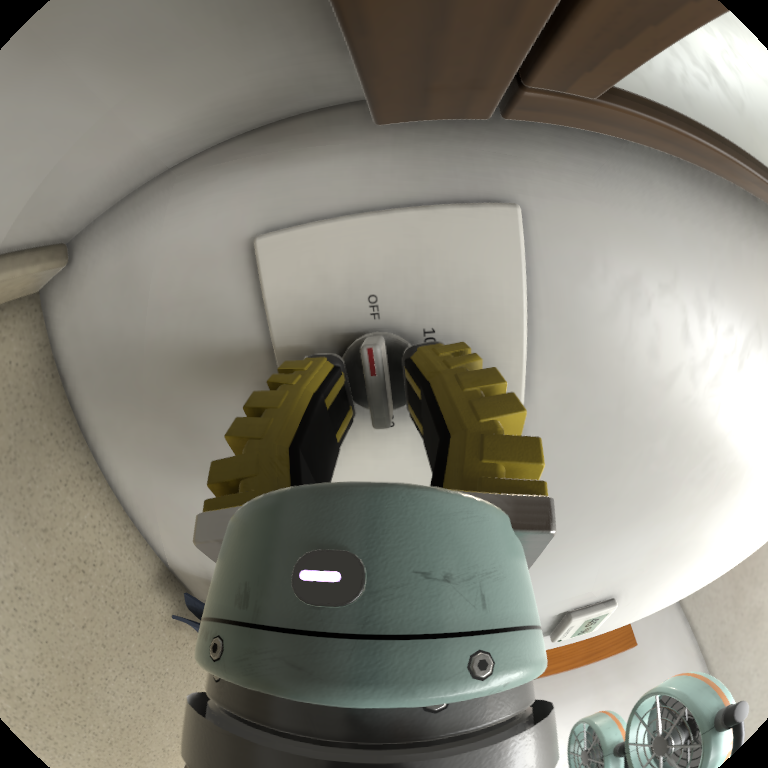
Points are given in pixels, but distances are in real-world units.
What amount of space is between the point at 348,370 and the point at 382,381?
0.072 feet

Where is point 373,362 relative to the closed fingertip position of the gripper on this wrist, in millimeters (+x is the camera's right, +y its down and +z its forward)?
(-1, -13, -6)

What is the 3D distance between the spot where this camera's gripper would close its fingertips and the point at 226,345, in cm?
9.1

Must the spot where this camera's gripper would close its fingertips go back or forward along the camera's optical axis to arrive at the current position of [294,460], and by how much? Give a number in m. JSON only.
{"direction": "back", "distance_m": 0.041}

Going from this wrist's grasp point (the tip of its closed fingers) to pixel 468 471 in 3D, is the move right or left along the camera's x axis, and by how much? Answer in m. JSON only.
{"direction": "right", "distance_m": 0.022}

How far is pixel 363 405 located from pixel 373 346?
35mm

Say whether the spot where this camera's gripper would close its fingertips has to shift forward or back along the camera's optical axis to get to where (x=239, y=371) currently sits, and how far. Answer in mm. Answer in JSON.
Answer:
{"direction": "forward", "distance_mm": 36}

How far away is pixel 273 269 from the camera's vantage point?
0.125 meters

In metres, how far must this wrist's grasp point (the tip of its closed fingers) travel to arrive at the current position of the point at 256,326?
0.075

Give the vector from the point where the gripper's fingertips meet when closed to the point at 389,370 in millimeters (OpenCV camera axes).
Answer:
(5, -11, 11)

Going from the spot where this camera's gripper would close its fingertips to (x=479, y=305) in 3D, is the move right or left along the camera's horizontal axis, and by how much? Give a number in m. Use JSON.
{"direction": "right", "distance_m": 0.043}

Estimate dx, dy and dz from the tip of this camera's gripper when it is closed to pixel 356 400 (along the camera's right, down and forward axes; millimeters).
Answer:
(-10, 2, 18)

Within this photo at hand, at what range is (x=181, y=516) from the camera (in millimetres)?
219

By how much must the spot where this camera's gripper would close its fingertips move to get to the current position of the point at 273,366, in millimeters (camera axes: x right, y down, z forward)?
(-54, -14, 33)

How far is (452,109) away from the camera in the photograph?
6.4 cm

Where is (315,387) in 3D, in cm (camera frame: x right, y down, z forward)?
(-2.3, 0.1, 10.2)

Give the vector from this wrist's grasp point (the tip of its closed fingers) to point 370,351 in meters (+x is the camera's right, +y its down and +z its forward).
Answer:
(-0.002, -0.017, -0.007)

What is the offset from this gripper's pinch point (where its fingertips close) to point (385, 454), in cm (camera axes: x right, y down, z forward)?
(0.3, 3.2, 3.9)

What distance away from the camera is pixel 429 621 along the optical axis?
1.13 inches

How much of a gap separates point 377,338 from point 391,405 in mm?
30
